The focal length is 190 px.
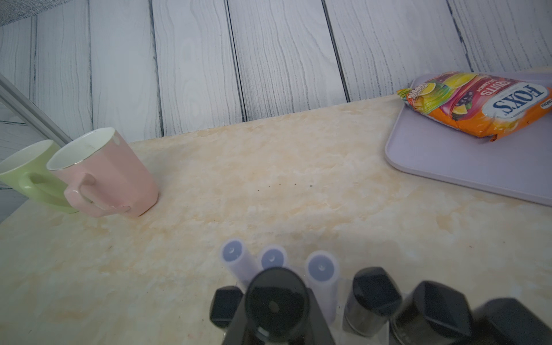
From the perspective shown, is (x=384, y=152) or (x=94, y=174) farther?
(x=384, y=152)

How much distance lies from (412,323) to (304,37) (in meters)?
0.397

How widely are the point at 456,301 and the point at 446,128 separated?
284 mm

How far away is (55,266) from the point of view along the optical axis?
0.874 ft

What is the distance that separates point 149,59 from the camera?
38.7 centimetres

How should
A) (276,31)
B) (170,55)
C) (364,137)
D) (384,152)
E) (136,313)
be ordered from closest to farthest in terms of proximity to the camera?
(136,313) → (384,152) → (364,137) → (276,31) → (170,55)

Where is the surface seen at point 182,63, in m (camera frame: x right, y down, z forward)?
(-0.181, -0.225, 0.385)

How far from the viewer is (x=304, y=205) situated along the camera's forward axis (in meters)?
0.243

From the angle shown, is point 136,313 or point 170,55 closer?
point 136,313

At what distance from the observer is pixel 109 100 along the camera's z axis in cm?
43.5

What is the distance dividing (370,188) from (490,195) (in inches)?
4.46

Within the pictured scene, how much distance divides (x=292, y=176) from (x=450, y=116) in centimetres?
22.7

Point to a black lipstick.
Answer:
(276, 300)

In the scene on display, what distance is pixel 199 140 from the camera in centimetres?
41.1

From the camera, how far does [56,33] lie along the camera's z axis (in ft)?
1.241

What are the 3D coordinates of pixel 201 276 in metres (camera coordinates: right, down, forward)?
(-0.079, 0.094, 0.213)

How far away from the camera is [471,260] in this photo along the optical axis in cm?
16.8

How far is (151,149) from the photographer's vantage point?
427 millimetres
